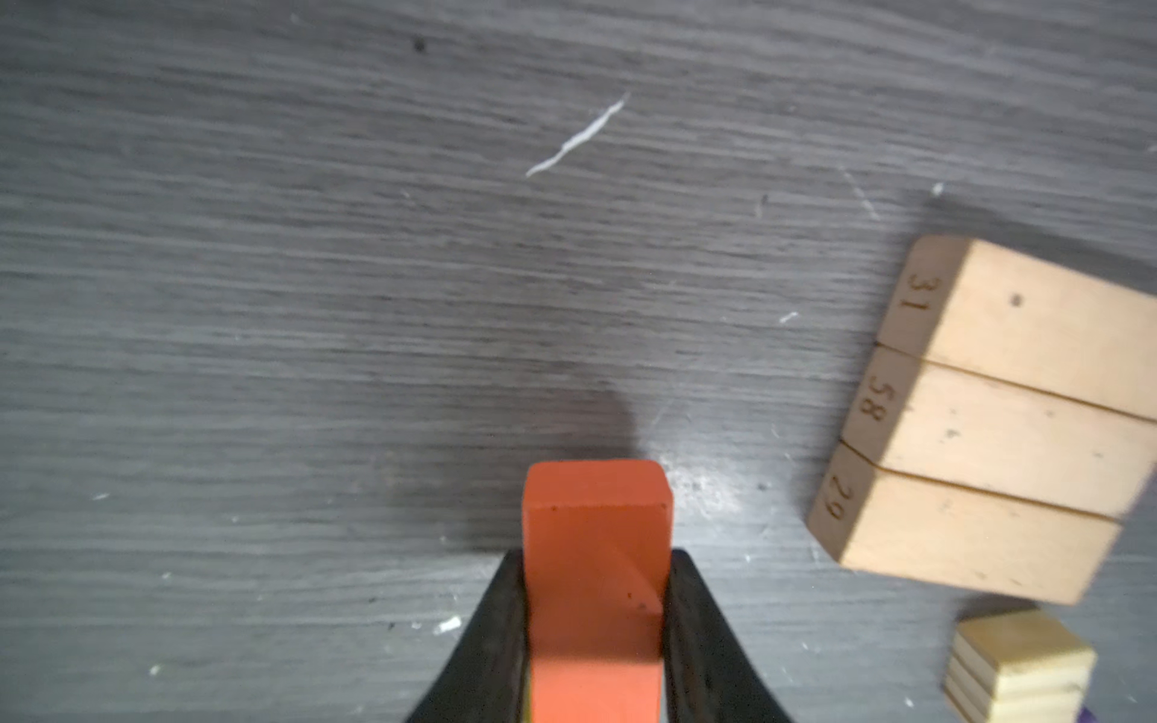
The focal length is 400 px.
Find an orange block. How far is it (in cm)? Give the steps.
Pixel: (596, 508)
Edge pixels: (527, 591), (664, 591)
Size in the image = 664 - 527 = 137 px
Real size ~ 2.7 cm
Depth = focal length * real size / size in the image = 400 * 2.7 / 137 = 7.9 cm
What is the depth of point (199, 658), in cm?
10.0
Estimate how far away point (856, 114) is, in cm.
8.6
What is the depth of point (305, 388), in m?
0.09
